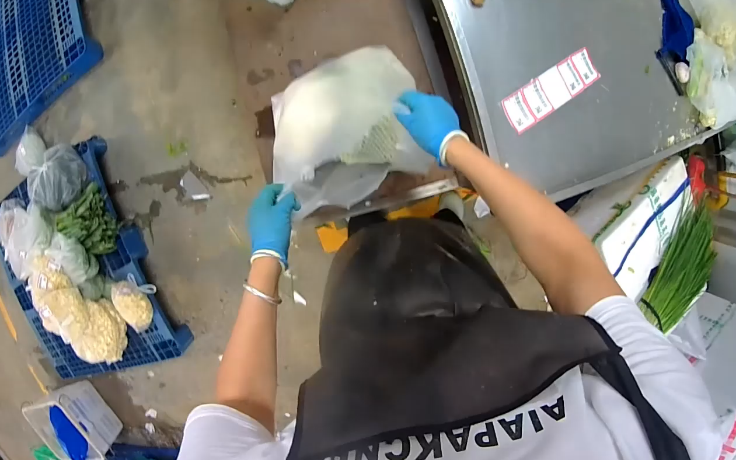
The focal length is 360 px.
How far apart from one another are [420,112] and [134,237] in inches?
56.17

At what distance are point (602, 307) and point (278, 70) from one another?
0.800 metres

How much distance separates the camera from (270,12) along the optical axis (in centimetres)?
74.4

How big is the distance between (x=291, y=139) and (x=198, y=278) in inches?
44.72

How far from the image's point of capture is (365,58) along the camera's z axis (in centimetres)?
65.6

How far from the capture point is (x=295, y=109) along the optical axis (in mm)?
648

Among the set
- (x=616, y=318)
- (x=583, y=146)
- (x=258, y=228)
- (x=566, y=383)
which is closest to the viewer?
(x=566, y=383)

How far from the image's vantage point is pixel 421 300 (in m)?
0.512

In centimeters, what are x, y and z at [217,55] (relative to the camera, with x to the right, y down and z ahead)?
(-62.5, -71.5, 127.2)

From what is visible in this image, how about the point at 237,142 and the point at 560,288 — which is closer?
the point at 560,288

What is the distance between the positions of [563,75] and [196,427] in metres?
0.819

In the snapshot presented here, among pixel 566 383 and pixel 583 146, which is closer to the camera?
pixel 566 383

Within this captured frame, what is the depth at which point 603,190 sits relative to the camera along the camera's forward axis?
3.344 ft

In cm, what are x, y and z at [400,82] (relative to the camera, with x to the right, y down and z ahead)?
(6.8, -29.0, 66.7)

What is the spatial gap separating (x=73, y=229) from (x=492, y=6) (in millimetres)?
1601

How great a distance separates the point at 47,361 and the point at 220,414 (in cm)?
231.9

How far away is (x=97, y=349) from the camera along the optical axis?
3.871ft

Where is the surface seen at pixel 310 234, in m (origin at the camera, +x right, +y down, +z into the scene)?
(-0.235, 0.019, 1.467)

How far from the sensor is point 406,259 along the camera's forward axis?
634 millimetres

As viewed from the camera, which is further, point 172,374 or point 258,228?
point 172,374

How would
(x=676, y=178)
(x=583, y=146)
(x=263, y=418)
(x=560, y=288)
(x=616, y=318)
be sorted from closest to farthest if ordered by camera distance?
(x=616, y=318)
(x=560, y=288)
(x=263, y=418)
(x=583, y=146)
(x=676, y=178)

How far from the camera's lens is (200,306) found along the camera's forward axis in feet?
4.861

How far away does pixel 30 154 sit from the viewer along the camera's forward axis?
1167mm
